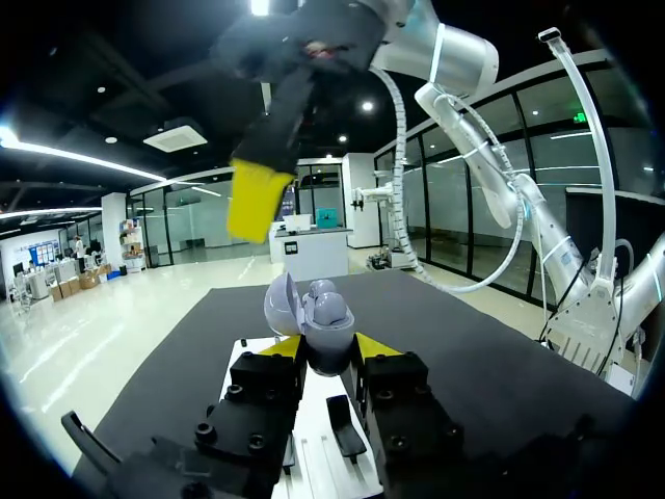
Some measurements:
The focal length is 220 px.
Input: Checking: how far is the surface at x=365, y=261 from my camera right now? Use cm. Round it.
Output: 365cm
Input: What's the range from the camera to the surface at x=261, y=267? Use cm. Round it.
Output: 364cm
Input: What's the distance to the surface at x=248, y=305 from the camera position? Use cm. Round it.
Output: 53cm
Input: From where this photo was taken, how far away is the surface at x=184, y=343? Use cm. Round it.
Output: 33cm
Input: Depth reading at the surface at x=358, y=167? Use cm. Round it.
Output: 460cm
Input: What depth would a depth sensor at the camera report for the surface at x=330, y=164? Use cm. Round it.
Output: 470cm
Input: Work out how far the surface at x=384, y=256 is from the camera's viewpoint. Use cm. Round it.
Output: 312cm
